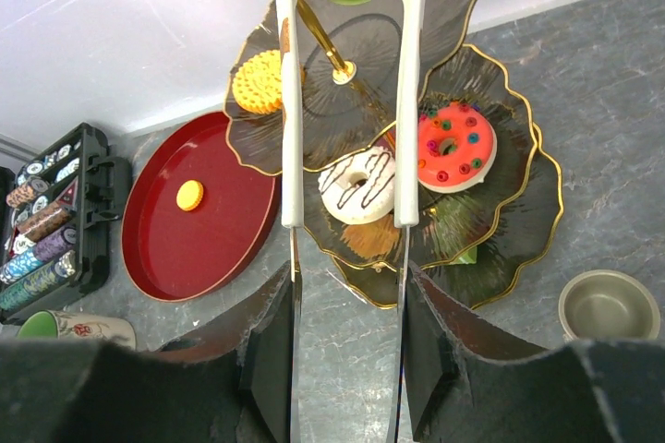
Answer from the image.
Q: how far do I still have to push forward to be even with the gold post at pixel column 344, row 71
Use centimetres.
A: 13.8
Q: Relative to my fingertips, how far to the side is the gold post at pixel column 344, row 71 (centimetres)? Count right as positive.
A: -0.5
